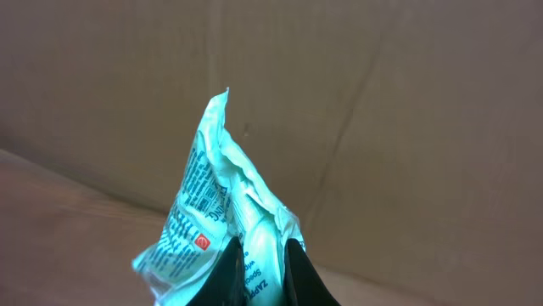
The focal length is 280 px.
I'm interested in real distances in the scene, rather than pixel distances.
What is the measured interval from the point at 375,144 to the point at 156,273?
0.743 feet

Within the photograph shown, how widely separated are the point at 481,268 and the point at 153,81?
46.8cm

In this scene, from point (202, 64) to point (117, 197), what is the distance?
1.124ft

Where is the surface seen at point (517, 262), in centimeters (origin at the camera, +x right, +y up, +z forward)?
(29.7, -13.2, 32.6)

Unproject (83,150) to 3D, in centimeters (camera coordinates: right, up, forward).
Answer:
(-30.7, 0.2, 45.2)

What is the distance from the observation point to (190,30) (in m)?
0.253

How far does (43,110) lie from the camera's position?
415mm

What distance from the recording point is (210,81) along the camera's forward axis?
283mm

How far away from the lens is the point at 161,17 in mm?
253

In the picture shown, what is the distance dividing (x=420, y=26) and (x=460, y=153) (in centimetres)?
12.8

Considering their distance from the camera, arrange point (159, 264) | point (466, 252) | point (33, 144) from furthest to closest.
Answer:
point (33, 144)
point (466, 252)
point (159, 264)

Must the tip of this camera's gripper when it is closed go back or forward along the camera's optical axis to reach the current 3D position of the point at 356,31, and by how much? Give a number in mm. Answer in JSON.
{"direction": "forward", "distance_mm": 116}

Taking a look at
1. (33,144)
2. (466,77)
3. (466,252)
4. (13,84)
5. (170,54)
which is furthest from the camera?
(33,144)

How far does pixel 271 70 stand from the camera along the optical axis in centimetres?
25.4

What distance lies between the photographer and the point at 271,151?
0.322 metres

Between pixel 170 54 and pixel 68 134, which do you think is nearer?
pixel 170 54

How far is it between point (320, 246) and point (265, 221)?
0.358 m

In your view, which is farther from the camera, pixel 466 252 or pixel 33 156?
pixel 33 156

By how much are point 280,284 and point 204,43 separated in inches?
9.24

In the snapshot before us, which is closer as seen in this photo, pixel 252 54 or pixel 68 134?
pixel 252 54

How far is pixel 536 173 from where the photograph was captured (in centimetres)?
24.7

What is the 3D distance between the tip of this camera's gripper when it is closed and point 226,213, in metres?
0.021

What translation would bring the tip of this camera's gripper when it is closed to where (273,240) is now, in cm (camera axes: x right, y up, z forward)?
(0.2, 0.6, -0.7)

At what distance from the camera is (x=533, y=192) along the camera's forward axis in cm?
26.0

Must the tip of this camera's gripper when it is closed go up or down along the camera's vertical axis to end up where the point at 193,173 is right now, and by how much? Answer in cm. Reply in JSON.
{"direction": "up", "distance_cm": 2.6}

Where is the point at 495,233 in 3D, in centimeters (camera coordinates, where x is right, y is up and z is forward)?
(25.5, -9.2, 30.7)

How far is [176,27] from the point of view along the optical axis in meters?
0.255
